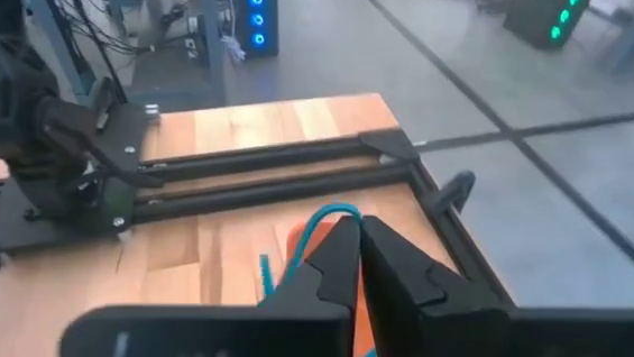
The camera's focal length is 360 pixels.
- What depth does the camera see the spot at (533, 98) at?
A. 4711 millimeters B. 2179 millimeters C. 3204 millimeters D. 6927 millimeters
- B
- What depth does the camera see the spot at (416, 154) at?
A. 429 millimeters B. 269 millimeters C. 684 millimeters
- A
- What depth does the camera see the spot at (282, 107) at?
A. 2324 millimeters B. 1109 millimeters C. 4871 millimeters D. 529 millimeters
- D
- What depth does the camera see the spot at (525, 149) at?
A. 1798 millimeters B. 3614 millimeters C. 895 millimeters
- A
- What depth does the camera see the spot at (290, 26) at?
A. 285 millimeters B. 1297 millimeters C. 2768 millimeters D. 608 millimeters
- C
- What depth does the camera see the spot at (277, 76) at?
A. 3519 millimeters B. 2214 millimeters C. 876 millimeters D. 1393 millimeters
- B
